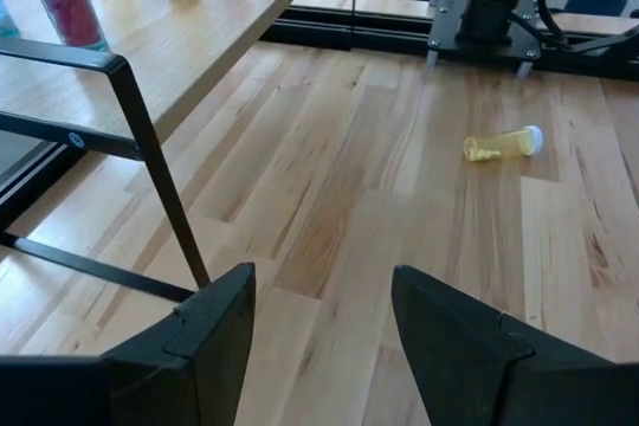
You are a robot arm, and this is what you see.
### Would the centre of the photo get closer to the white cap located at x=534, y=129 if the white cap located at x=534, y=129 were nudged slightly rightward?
no

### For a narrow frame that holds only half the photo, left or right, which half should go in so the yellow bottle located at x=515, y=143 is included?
right

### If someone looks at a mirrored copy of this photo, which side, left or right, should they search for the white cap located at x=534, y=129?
left

